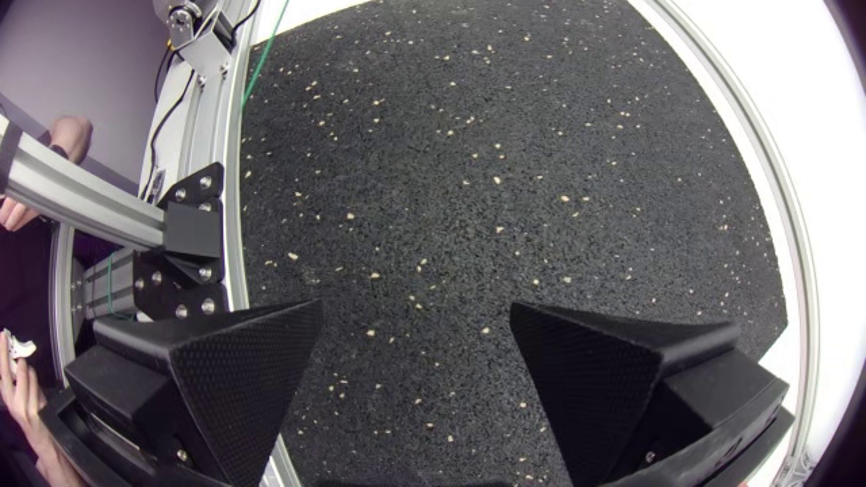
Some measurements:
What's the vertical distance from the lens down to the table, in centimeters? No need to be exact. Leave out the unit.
23
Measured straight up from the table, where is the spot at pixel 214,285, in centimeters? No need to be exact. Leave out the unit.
3
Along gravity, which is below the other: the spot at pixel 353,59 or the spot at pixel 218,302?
spot at pixel 353,59
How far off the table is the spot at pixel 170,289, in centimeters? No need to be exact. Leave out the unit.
3
